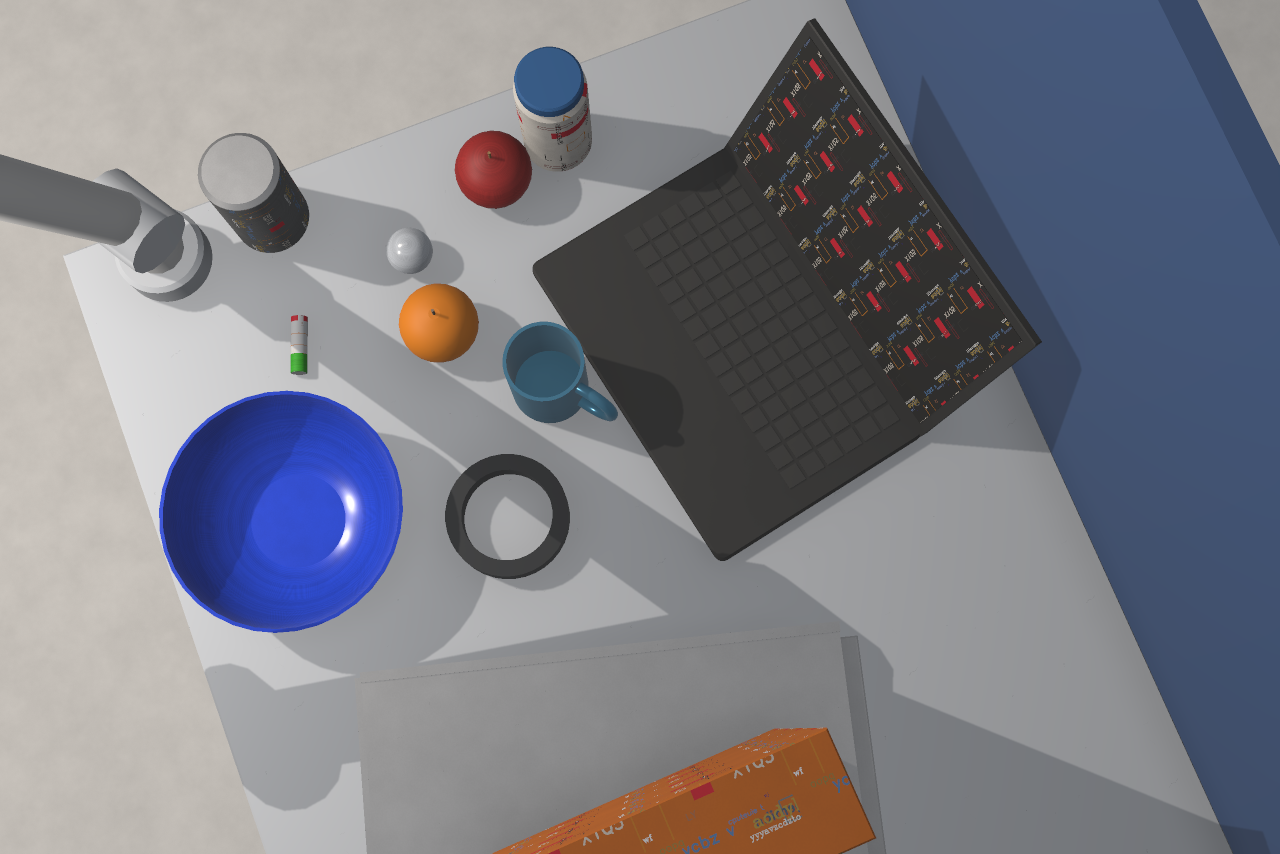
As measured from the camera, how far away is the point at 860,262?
4.233ft

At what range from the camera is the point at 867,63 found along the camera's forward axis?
1.40 metres

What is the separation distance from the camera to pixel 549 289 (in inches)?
53.28

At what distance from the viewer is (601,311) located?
1349mm

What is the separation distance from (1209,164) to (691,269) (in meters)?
0.55

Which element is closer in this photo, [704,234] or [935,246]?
[935,246]

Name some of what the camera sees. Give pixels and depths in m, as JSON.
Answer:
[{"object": "mug", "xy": [549, 373], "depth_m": 1.347}, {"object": "bowl", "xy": [280, 511], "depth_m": 1.326}]

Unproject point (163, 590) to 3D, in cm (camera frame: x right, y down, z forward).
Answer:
(-66.5, 22.8, 218.9)

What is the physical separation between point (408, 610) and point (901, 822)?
0.44 m

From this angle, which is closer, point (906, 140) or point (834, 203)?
point (834, 203)

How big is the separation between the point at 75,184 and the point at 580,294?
1.382 ft

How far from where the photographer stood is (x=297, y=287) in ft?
4.49

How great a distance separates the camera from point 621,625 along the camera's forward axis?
131.0 centimetres

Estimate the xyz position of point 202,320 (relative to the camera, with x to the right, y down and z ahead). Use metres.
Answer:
(-0.380, -0.093, 1.362)

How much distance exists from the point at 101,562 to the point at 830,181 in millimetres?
1352

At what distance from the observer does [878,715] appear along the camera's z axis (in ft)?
4.25

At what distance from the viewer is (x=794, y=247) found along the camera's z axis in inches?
53.47

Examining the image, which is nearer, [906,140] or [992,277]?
[992,277]
